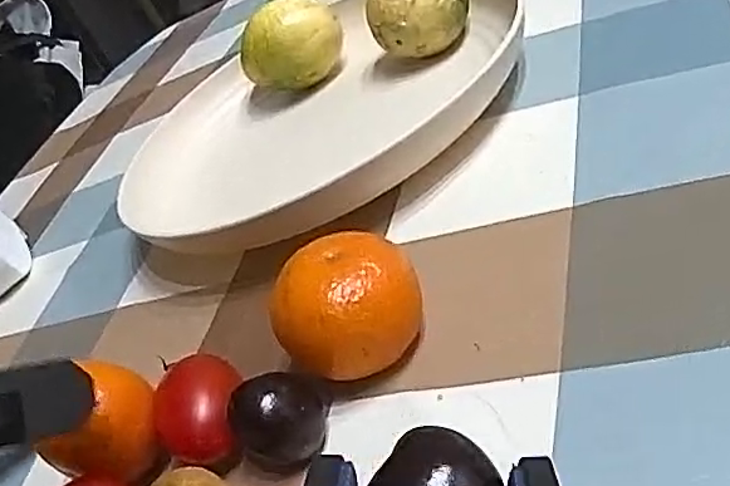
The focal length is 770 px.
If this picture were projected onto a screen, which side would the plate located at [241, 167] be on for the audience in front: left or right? Left
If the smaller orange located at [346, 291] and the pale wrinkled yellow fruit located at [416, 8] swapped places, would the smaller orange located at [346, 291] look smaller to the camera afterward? Yes
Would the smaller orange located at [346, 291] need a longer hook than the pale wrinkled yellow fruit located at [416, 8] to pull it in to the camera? No
